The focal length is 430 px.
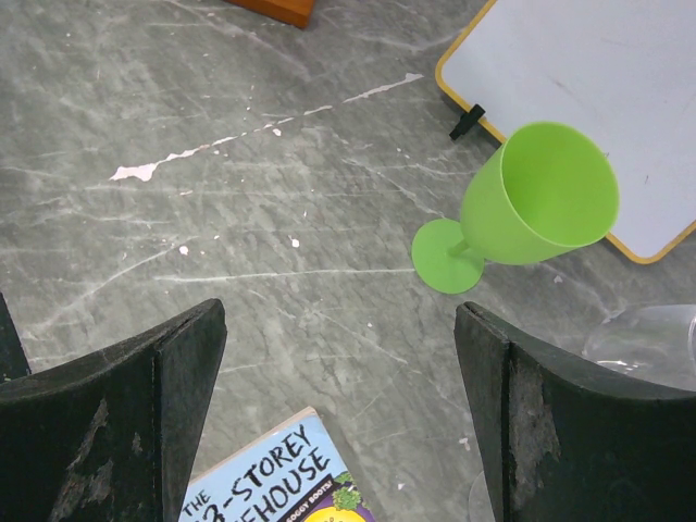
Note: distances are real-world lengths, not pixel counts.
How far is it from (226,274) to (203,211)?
0.060 meters

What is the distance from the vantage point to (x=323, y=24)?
452 millimetres

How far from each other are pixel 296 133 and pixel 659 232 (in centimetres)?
37.2

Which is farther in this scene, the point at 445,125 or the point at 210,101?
the point at 445,125

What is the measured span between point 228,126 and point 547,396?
15.05 inches

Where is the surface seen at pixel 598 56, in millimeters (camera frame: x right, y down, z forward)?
(230, -192, 401)

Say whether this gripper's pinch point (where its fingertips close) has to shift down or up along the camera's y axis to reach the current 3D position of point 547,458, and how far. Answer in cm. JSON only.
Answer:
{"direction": "down", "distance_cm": 2.3}

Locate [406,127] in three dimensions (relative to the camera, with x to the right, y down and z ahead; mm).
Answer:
(51, -134, 440)

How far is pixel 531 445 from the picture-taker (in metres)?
0.091

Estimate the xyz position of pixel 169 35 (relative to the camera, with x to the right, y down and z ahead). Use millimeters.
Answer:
(-181, -215, 410)

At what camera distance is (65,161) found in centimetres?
35.9

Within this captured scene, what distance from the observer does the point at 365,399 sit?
0.360m

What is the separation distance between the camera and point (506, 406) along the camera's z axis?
104 millimetres

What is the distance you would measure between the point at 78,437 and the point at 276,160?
0.355 metres

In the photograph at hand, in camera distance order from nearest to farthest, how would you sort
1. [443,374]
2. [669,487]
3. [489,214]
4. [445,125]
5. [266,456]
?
[669,487] → [489,214] → [266,456] → [443,374] → [445,125]

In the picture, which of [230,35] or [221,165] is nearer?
[221,165]

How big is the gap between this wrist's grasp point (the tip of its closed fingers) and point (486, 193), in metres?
0.157

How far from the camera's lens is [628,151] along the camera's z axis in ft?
1.355

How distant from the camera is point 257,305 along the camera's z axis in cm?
36.2

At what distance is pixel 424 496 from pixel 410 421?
2.36 inches

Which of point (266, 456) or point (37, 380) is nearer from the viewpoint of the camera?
point (37, 380)

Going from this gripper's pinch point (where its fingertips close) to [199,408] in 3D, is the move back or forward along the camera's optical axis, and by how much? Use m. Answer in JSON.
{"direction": "back", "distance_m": 0.026}

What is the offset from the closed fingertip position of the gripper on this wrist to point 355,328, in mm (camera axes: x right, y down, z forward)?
(2, 45, 225)

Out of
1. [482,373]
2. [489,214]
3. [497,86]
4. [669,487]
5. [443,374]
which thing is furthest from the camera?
[497,86]

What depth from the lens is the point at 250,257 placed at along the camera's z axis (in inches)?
14.61

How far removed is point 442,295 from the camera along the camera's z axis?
400 mm

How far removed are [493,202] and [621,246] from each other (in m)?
0.250
